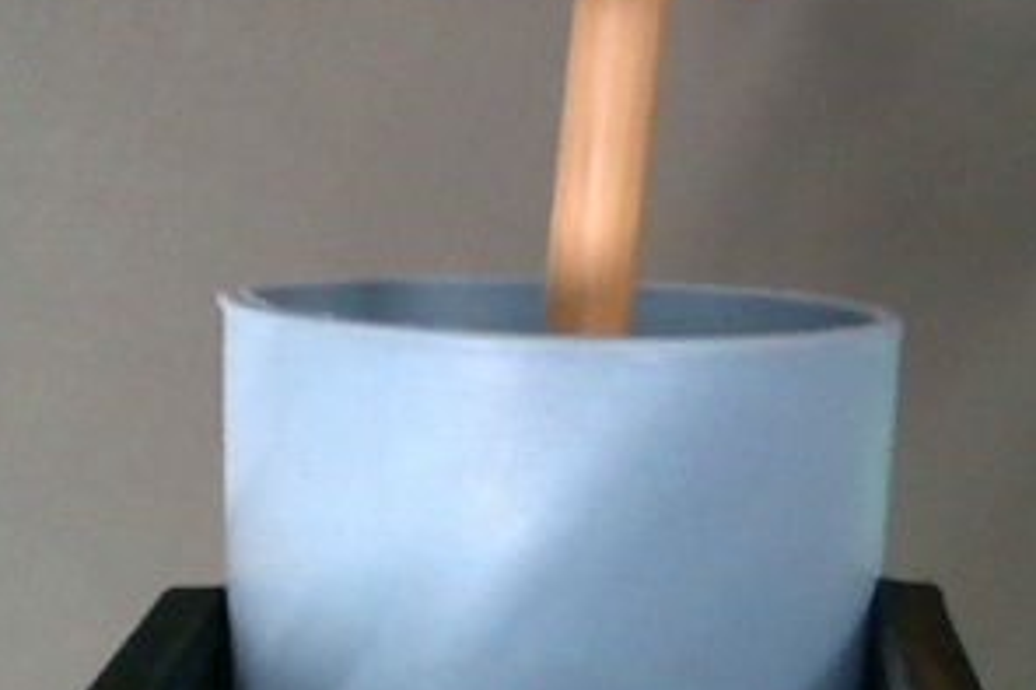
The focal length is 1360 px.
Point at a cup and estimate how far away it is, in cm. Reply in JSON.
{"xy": [551, 576], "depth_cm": 12.1}
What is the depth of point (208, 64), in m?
0.505
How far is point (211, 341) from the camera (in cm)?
57.0
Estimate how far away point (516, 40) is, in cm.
48.9
